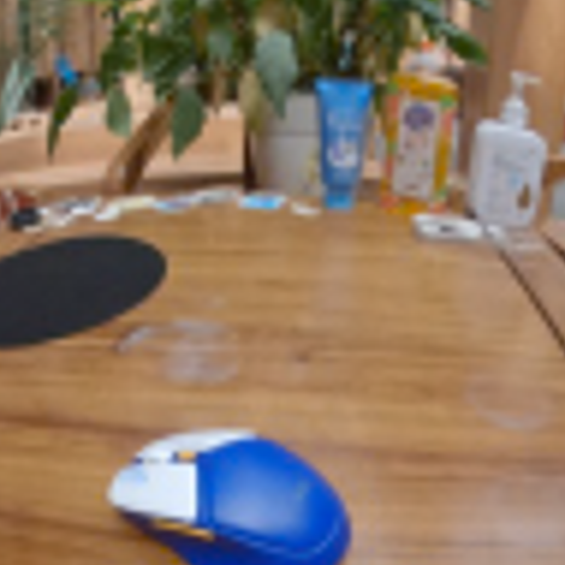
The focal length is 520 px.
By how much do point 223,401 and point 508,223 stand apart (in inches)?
18.21

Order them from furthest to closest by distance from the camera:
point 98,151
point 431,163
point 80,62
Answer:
1. point 80,62
2. point 98,151
3. point 431,163

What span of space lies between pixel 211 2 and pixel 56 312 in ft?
2.52

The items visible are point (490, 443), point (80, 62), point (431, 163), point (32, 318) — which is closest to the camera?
point (490, 443)

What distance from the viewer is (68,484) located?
0.23 metres

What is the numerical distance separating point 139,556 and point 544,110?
1.75 meters

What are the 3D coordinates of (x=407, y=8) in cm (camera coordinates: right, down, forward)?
(21.3, -50.2, 81.3)

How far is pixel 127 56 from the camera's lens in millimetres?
1096

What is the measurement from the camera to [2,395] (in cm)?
29.5

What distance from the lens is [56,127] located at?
1048 mm

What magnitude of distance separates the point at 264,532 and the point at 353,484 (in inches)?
2.80

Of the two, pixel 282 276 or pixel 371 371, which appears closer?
pixel 371 371

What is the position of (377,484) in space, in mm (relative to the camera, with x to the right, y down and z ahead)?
(47, 97, 237)

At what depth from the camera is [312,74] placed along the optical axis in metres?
1.00

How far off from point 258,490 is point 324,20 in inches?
38.80

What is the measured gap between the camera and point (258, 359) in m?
0.33

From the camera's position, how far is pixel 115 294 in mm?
414

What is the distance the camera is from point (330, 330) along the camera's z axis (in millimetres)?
370

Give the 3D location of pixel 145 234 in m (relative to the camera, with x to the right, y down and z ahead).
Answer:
(-0.144, -0.055, 0.543)

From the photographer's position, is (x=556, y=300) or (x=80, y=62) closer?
(x=556, y=300)

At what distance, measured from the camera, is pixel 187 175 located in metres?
1.63

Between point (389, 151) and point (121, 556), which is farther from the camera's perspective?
point (389, 151)

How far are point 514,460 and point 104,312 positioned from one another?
1.008 ft
